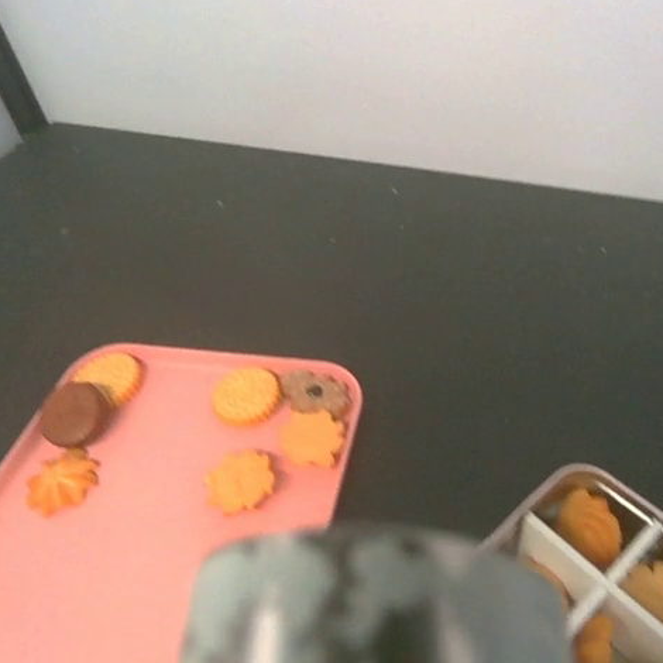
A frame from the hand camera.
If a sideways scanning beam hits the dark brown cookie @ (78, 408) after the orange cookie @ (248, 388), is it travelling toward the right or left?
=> left
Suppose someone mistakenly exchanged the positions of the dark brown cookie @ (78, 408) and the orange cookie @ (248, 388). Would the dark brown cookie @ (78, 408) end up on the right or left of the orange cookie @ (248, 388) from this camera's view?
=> right
